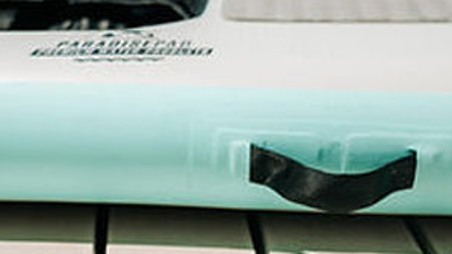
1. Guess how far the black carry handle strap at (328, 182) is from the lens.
approx. 4.0 feet
